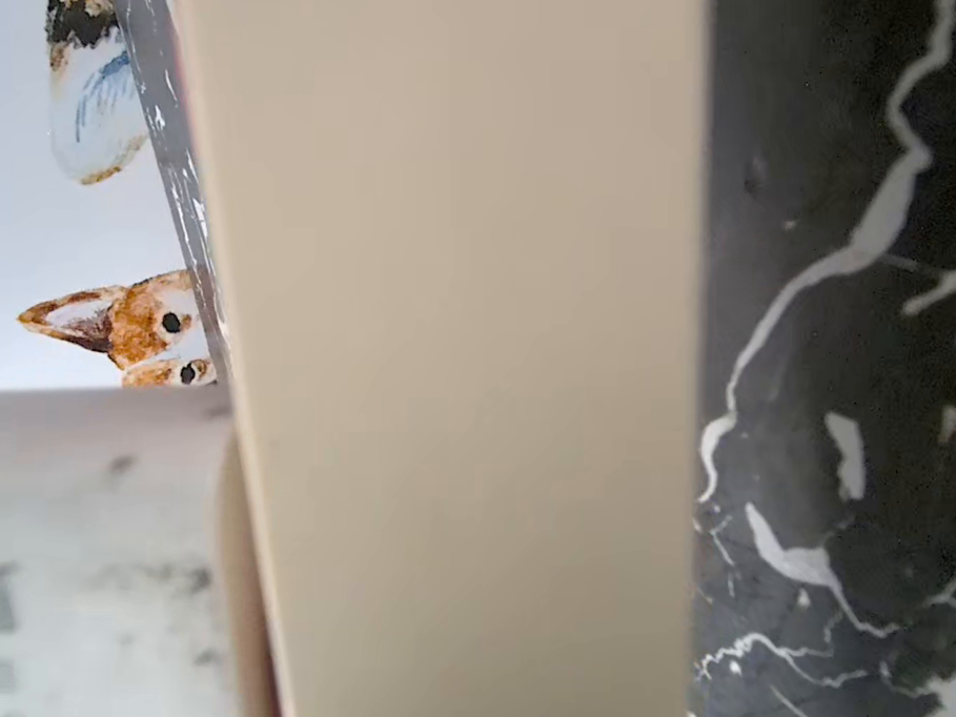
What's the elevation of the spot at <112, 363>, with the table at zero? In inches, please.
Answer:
About 1.7 inches.
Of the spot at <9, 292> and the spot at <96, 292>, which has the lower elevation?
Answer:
The spot at <96, 292>.
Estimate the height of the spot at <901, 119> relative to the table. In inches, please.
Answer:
About 0.0 inches.
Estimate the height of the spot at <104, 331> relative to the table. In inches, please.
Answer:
About 1.6 inches.
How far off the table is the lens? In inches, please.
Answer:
About 2.9 inches.
